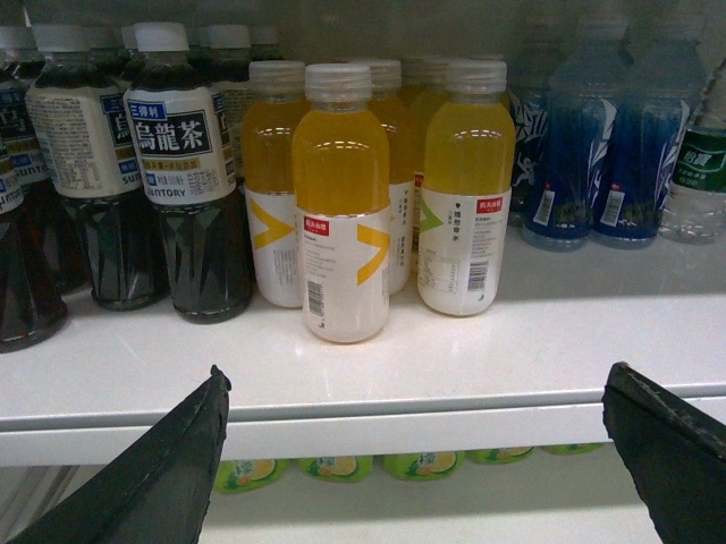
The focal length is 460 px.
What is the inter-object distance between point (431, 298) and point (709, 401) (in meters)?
0.197

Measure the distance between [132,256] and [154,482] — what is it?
0.327 m

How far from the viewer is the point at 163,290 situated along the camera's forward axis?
15.02 inches

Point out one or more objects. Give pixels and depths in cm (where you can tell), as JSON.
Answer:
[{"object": "white shelf", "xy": [454, 397], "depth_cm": 29.0}, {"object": "water", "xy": [701, 158]}, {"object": "yellow drink bottles", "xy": [342, 205], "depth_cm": 28.0}]

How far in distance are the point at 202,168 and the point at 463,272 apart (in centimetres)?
19.7

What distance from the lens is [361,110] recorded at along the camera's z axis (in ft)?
0.893

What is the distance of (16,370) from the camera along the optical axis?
1.020 ft

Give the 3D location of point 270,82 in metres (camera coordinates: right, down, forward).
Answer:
(-0.069, -0.134, 0.300)

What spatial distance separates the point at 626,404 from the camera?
9.0 centimetres

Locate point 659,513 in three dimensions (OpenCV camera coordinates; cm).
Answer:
(5.2, 4.2, 8.3)

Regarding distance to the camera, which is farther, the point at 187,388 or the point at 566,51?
the point at 566,51

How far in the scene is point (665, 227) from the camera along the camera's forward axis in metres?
0.500

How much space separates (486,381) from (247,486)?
1.109 ft

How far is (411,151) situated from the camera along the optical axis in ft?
1.119

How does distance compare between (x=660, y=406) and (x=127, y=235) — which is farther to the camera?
(x=127, y=235)

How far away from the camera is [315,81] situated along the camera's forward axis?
0.260 m

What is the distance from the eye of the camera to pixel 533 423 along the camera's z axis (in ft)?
0.950

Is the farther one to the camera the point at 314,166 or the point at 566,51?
the point at 566,51
